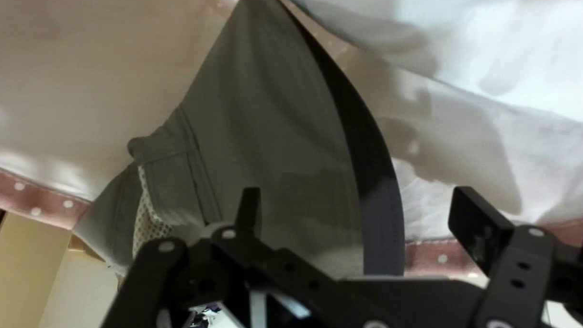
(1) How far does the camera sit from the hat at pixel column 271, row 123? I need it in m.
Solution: Roughly 0.170 m
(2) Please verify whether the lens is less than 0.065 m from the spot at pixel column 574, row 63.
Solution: No
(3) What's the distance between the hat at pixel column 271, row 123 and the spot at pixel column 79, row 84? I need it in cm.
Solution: Roughly 12.7 cm
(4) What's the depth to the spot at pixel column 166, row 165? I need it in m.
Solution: Roughly 0.190 m
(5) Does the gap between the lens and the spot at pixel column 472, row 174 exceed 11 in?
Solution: No
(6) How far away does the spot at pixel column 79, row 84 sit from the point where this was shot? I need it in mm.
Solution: Roughly 211 mm
